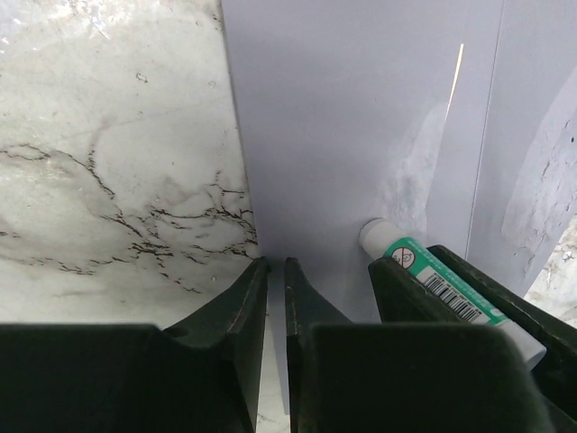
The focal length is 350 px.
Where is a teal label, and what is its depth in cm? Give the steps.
Pixel: (473, 308)
Edge pixels: (394, 243), (496, 324)
Size in the image = √((496 − 394)² + (324 − 243)²) = 130 px
Physical size ≈ 4.6 cm
Distance from the camera = focal length × physical size ÷ size in the image = 350 × 4.6 ÷ 130 = 12.4 cm
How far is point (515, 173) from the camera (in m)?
0.180
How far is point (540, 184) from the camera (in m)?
0.190
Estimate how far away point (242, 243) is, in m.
0.145
